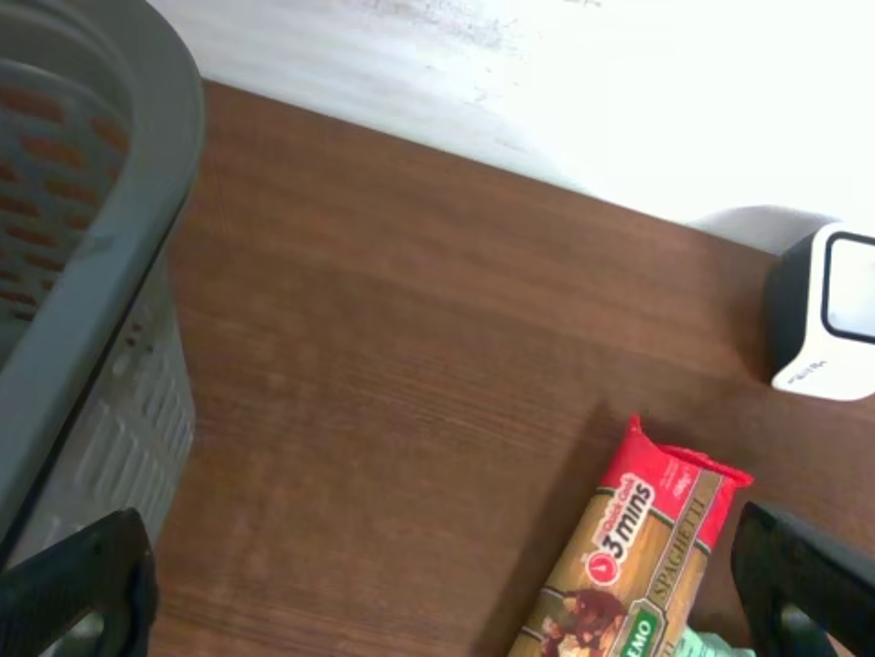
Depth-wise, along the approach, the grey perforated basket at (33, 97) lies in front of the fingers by 164 mm.
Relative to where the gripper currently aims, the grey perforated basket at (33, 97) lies 155 mm to the left and 54 mm up.
